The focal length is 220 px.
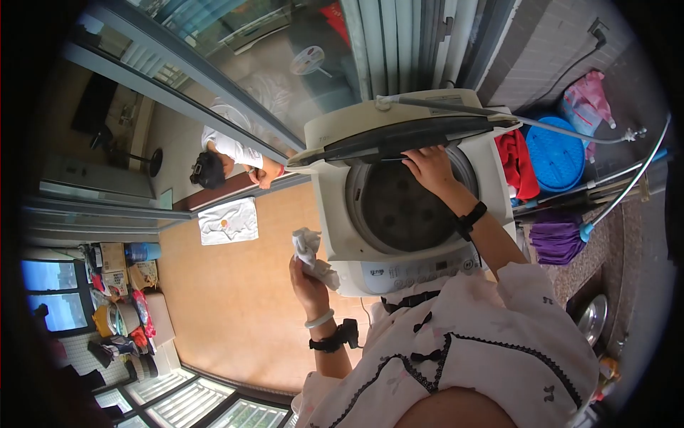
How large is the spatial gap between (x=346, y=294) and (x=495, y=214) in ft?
1.51

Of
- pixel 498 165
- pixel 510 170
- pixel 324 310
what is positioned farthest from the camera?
pixel 510 170

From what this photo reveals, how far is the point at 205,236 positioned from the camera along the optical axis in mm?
1530

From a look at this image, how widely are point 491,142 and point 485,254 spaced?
0.33 metres

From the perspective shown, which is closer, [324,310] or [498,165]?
[324,310]

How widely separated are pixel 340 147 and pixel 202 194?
1.68 meters

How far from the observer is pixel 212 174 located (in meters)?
0.90

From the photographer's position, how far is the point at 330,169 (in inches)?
22.91

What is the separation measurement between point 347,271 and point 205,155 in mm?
878

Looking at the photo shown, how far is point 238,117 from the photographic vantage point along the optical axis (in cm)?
80.9

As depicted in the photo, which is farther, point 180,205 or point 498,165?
point 180,205

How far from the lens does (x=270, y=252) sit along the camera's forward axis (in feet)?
4.86

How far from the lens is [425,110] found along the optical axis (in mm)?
504

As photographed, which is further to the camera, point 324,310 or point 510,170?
point 510,170

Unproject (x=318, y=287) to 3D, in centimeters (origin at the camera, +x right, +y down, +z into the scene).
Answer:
(-6.4, 15.6, 42.2)

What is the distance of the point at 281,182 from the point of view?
56.24 inches

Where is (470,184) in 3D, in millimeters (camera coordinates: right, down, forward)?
(359, -79, 578)

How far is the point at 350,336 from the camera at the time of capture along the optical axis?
0.41m

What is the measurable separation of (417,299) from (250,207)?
4.508 feet

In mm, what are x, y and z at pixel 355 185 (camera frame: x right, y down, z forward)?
(16, -73, 642)

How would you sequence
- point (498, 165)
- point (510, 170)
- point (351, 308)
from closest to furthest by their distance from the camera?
point (498, 165) → point (510, 170) → point (351, 308)

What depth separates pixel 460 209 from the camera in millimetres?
398

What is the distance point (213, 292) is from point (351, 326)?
1.58 m
